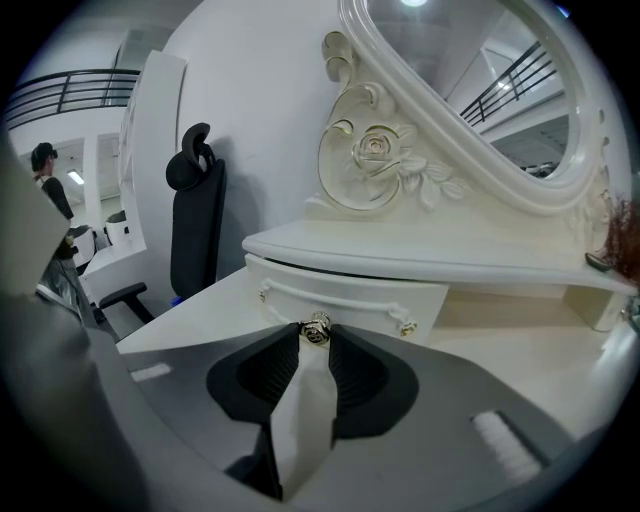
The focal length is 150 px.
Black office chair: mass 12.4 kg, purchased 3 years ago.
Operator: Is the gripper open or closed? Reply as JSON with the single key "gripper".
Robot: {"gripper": "open"}
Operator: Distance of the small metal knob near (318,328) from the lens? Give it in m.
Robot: 0.10 metres
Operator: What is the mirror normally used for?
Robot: Seeing your own reflection
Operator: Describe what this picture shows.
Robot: A gripper reaches toward a knob on the front of an ornate white dressing table with a carved mirror, while a black office chair and a person are visible to the left.
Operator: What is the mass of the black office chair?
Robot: The black office chair has a mass of 12.4 kg.
